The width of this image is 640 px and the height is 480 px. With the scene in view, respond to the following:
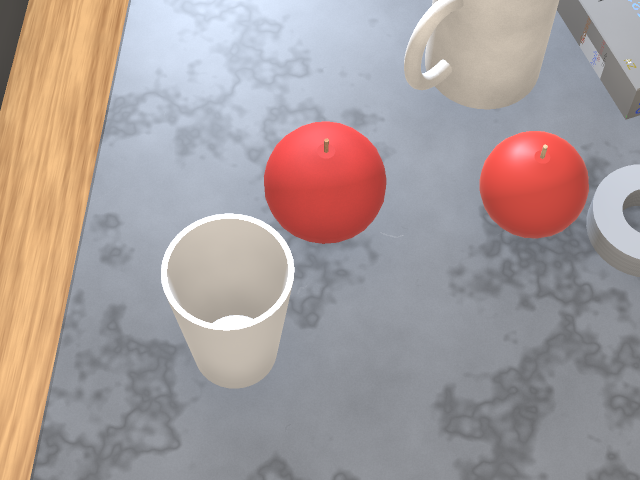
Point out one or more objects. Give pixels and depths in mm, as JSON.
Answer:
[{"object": "mug", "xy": [480, 49], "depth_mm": 730}]

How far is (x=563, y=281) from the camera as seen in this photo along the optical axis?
0.72 m

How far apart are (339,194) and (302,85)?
0.13 metres

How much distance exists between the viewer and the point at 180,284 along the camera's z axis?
64.0 centimetres

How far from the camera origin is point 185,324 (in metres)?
0.61

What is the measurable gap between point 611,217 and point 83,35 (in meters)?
1.13

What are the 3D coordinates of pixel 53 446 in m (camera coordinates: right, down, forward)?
(-0.141, 0.109, 0.662)

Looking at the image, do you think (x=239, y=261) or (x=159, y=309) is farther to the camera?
(x=159, y=309)

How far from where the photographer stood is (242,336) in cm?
60.7

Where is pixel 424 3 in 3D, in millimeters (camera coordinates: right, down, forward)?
(69, -155, 821)

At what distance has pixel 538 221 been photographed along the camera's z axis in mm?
695

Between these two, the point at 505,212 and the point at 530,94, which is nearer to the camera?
the point at 505,212

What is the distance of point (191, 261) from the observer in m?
0.64

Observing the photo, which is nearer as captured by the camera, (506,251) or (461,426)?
(461,426)

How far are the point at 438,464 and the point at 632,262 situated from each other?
0.16m

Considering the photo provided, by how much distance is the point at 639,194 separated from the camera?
733 millimetres

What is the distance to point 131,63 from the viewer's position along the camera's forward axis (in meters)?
0.79

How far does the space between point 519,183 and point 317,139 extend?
0.11m
